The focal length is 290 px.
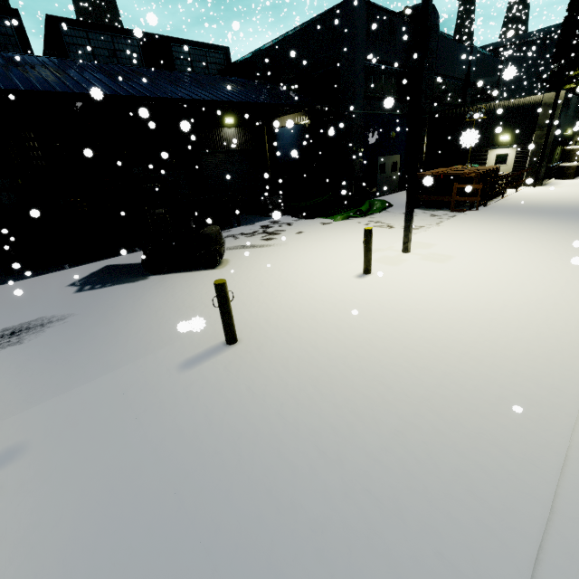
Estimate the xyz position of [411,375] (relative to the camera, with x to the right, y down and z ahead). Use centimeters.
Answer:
(166, 118, 394)

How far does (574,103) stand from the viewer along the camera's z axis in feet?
62.0

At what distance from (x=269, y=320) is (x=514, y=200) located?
15471 millimetres

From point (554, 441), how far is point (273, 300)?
15.8ft

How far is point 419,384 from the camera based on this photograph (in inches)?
149

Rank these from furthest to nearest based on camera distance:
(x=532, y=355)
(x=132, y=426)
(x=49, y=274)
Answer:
(x=49, y=274), (x=532, y=355), (x=132, y=426)

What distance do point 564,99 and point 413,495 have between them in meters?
22.8

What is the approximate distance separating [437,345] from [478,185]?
37.7ft

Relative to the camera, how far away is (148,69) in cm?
1555

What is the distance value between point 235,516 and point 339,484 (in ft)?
3.21

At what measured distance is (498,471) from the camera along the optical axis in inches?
107

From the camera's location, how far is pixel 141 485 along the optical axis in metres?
2.88

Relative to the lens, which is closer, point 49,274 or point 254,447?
point 254,447

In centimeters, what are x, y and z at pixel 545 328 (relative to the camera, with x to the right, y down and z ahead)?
(414, 64, 467)

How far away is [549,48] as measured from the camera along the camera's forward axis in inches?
1540

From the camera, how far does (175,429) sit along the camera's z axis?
11.4 feet

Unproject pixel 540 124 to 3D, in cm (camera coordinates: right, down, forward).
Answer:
(1455, -957, 1678)

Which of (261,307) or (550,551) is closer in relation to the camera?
(550,551)

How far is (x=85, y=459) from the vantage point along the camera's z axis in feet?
10.5

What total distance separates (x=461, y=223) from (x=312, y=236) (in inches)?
227

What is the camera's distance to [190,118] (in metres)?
17.9

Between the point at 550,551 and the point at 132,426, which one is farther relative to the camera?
the point at 132,426

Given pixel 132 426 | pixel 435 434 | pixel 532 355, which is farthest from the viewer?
pixel 532 355
